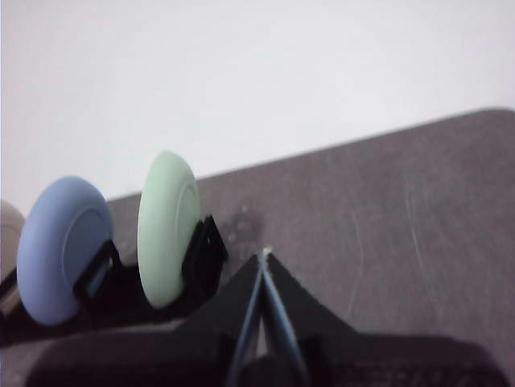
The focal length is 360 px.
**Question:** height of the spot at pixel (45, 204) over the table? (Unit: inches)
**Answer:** 7.2

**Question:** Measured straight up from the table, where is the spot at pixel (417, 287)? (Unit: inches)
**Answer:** 0.0

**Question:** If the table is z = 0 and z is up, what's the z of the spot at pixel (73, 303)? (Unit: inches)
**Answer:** 2.1

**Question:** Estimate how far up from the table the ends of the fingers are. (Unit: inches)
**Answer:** 9.4

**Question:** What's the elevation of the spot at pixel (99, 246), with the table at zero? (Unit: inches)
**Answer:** 3.1

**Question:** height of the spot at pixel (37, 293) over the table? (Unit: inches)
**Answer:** 4.2

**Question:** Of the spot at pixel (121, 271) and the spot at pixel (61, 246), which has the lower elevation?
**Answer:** spot at pixel (121, 271)

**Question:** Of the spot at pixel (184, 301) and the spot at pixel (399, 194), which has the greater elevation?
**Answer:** spot at pixel (184, 301)

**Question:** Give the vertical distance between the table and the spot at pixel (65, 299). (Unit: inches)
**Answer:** 2.8

